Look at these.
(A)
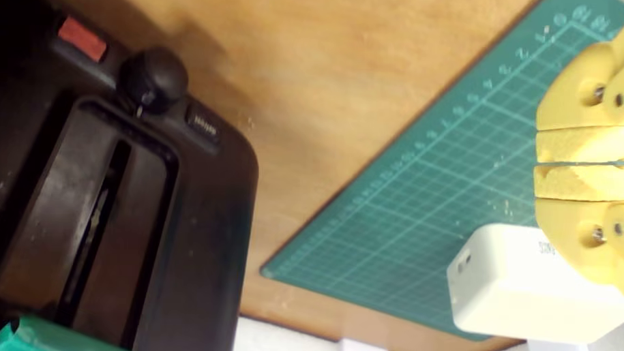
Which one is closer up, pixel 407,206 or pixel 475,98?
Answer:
Pixel 475,98.
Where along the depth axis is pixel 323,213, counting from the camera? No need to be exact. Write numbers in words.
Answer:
Fifty centimetres.
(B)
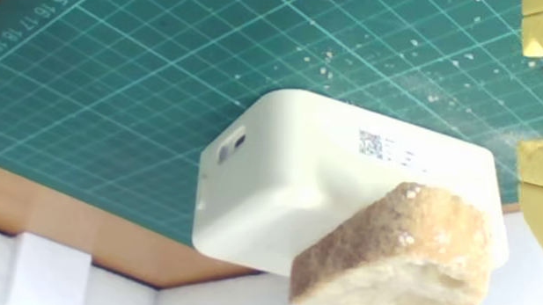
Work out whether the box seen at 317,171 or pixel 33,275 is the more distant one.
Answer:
Pixel 33,275.
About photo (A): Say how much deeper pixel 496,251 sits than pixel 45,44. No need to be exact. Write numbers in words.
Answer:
Twenty centimetres.
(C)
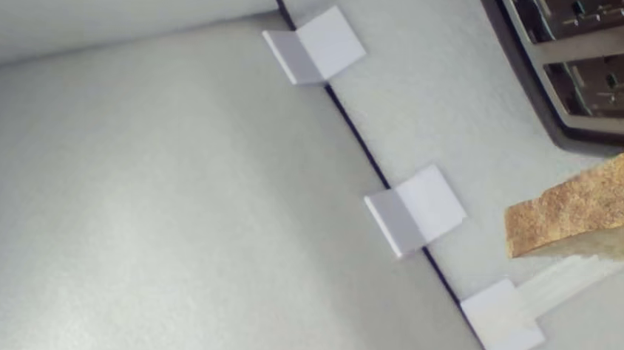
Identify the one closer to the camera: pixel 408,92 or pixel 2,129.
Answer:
Pixel 2,129.
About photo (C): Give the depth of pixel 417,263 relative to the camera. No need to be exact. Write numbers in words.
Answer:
Fifty-three centimetres.
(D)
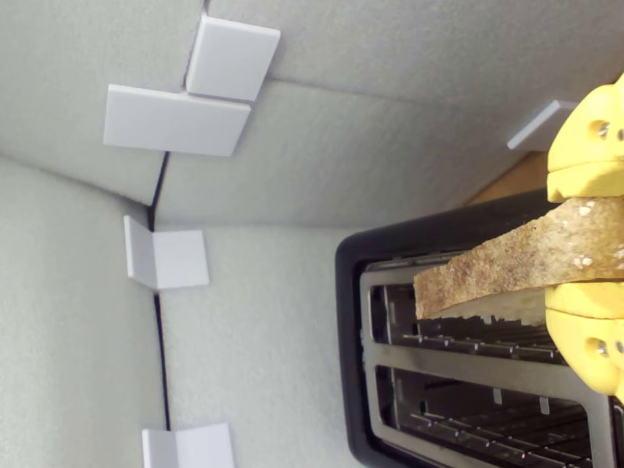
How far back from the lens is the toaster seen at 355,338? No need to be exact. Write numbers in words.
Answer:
Forty-six centimetres.
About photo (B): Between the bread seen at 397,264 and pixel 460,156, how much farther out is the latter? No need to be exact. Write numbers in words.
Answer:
Seven centimetres.
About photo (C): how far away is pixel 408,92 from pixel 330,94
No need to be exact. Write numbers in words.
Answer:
Eight centimetres.
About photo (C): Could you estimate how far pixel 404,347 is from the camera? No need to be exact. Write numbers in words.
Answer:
Forty-eight centimetres.
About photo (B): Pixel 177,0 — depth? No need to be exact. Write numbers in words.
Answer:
Twenty-eight centimetres.
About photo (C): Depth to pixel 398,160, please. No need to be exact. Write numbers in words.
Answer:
Fifty-eight centimetres.
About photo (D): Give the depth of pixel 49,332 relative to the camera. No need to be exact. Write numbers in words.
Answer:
Thirty-five centimetres.
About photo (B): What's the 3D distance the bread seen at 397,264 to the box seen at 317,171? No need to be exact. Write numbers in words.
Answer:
Five centimetres.
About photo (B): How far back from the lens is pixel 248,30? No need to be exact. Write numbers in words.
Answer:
Twenty-nine centimetres.
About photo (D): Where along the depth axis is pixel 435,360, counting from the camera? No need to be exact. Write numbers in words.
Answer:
Thirty-eight centimetres.
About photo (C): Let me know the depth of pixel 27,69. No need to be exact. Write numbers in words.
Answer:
Forty-nine centimetres.
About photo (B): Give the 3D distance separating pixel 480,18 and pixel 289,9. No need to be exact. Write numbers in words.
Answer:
Eight centimetres.
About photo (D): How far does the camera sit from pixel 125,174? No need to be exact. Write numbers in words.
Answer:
Forty-five centimetres.
